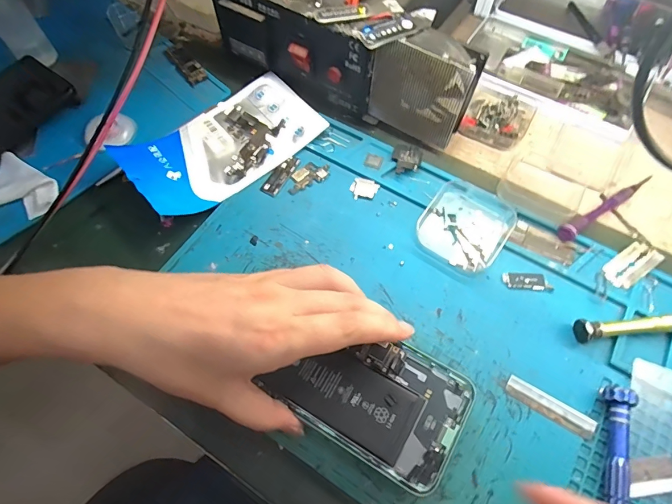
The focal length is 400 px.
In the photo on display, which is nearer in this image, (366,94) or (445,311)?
(445,311)

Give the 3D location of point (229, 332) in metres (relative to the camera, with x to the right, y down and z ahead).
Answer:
(-0.055, 0.041, 0.202)

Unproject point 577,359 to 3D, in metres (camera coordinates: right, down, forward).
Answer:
(0.166, 0.075, 0.275)

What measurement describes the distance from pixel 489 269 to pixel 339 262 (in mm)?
115

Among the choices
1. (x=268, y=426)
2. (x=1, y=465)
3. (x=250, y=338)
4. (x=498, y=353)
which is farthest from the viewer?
(x=1, y=465)

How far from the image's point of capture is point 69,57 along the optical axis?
385 mm

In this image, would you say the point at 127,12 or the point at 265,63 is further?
the point at 127,12

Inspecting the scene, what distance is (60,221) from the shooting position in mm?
318

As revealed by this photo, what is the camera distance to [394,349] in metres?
0.259

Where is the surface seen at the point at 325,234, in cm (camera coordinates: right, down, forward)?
(-0.9, -1.4, 31.9)

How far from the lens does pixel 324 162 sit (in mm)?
351

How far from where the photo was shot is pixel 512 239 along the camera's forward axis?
0.316 meters

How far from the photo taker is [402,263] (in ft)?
1.007

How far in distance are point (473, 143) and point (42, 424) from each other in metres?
1.275

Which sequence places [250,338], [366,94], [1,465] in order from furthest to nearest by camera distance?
[1,465] > [366,94] > [250,338]

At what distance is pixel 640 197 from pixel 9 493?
4.753 ft

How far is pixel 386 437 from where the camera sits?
236 millimetres

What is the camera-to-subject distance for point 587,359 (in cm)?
27.4

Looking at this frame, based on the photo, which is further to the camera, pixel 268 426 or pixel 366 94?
pixel 366 94

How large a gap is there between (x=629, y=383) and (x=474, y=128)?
0.772 feet

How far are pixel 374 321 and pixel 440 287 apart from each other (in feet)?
0.297

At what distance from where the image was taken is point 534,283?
297 millimetres

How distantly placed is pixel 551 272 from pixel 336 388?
18.3 cm
